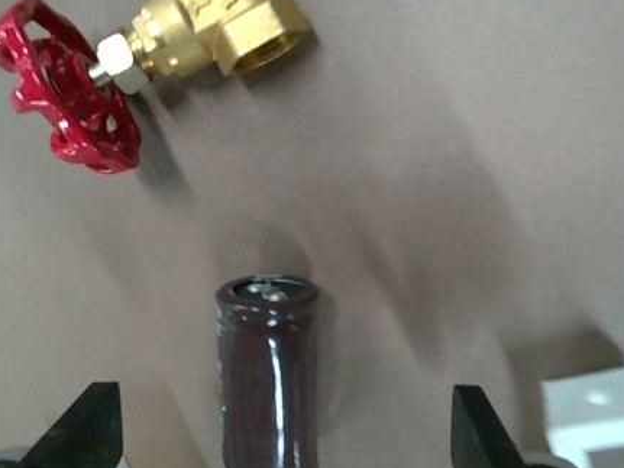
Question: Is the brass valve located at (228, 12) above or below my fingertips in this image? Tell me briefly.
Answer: The brass valve located at (228, 12) appears above the fingertips in the image.

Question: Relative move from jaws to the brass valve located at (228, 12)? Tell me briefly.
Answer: 1.3 cm left, 11.2 cm up and 1.2 cm back, gripper frame.

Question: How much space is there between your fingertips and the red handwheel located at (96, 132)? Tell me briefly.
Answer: Roughly 9.6 cm.

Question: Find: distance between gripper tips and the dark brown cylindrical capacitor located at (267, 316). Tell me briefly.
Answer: Looks like 3.2 cm.

